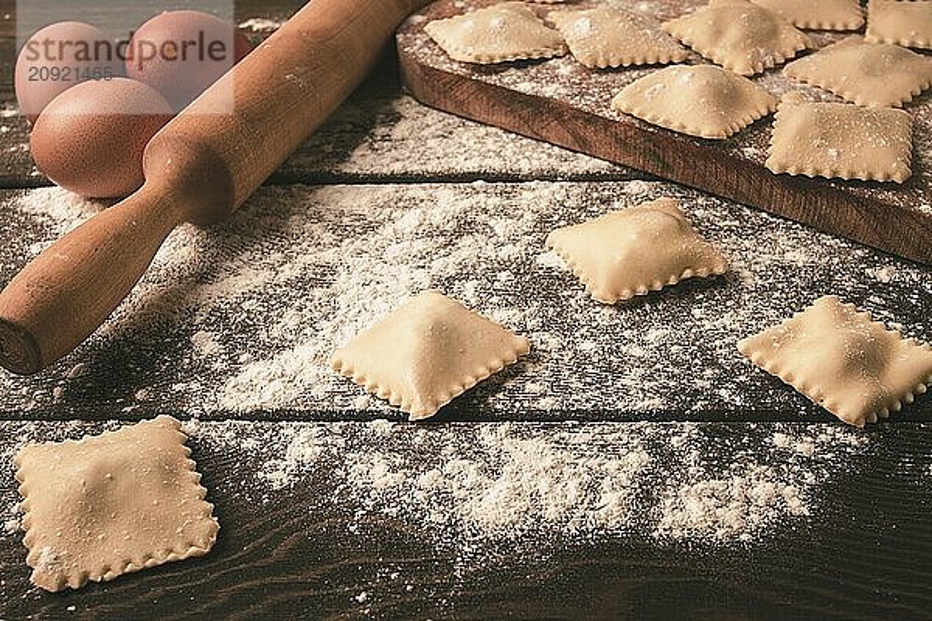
Q: The surface at (312, 162) or the square ravioli @ (112, 505), farther from camera? Use a full sentence.
A: Of the surface at (312, 162) and the square ravioli @ (112, 505), the more distant from the viewpoint is the surface at (312, 162).
Q: Report the depth value at the brown egg @ (98, 135). Use a full sentence.
A: The estimated depth of the brown egg @ (98, 135) from the camera is 64.4 cm.
Q: Camera distance of the surface at (66, 275)? Use a full sentence.
A: Along the camera's viewing axis, the surface at (66, 275) is 56.4 cm out.
Q: I'd like the distance from the camera to the surface at (151, 471). Use a full sentence.
A: The estimated depth of the surface at (151, 471) from the camera is 52.9 cm.
Q: Between the square ravioli @ (112, 505) and the brown egg @ (98, 135), how far is it? Use a full sentence.
A: The straight-line distance between the brown egg @ (98, 135) and the square ravioli @ (112, 505) is 17.8 cm.
